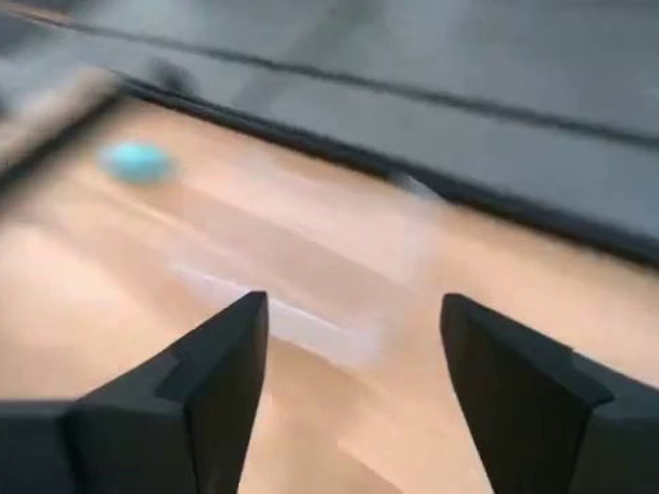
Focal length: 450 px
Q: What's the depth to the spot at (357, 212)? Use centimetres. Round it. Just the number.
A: 45
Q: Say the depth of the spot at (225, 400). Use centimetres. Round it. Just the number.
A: 8
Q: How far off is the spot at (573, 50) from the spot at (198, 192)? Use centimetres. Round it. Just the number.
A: 218
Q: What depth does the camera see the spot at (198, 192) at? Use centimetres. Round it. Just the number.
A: 51
